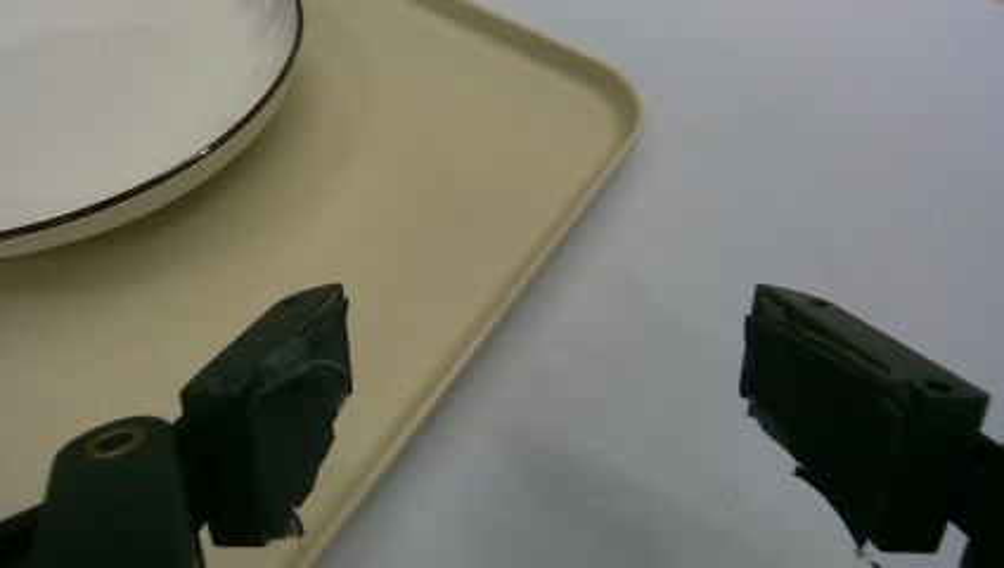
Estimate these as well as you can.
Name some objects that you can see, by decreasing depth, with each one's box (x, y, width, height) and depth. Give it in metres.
beige tray: [0, 0, 642, 566]; 0.201 m
white plate: [0, 0, 303, 258]; 0.201 m

